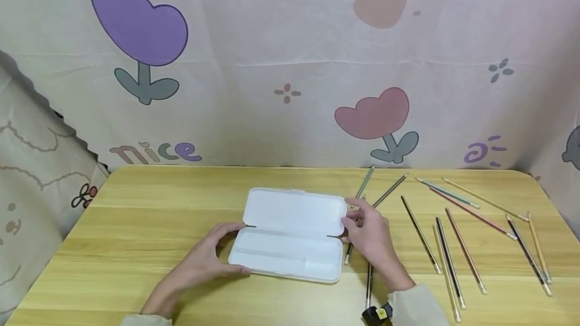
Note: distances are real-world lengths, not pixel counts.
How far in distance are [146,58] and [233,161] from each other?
295 mm

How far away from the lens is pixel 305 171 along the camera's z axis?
0.70m

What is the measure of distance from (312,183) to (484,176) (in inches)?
15.91

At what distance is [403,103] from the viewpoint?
0.56 m

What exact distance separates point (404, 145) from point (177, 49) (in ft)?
1.63

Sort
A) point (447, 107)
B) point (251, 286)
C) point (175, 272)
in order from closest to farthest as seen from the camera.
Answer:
point (175, 272) < point (251, 286) < point (447, 107)

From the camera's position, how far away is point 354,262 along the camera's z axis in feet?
1.72

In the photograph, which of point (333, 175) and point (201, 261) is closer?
point (201, 261)

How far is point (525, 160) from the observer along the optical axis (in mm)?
653

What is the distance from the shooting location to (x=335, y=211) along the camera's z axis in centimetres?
57.2

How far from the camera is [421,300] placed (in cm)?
38.6

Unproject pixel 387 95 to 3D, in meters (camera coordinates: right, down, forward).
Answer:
(0.188, -0.145, 0.547)

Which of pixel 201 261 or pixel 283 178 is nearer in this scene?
pixel 201 261

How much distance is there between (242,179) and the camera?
2.272 feet

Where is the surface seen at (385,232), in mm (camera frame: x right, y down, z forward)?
(161, 131, 481)

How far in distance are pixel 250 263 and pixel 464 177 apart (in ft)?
1.72

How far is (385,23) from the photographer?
445 millimetres

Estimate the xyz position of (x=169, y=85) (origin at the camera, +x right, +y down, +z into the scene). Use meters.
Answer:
(-0.220, -0.157, 0.547)

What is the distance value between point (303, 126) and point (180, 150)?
29.2 cm

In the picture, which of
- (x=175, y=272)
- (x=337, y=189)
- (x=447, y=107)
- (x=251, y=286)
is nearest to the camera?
(x=175, y=272)

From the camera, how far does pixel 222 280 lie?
0.52 m

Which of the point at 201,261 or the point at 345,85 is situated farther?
the point at 345,85

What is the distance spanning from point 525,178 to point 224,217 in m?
0.69
